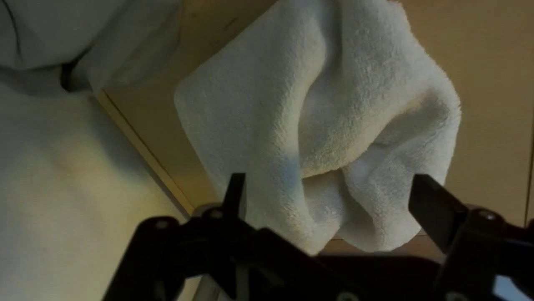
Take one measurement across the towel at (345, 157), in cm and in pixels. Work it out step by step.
Physical size ~ 18.5 cm
Endpoints: (256, 19), (402, 244)
Size in the image = sqrt((402 - 256)**2 + (244 - 19)**2) = 268 px
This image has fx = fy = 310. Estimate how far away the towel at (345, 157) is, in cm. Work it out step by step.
Distance from the camera = focal length * physical size / size in the image = 310 * 18.5 / 268 = 21.4 cm
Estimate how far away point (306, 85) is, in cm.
19.8
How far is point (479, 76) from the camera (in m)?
0.25
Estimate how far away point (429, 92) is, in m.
0.19
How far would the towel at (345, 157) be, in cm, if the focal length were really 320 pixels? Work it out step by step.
Distance from the camera = focal length * physical size / size in the image = 320 * 18.5 / 268 = 22.1 cm
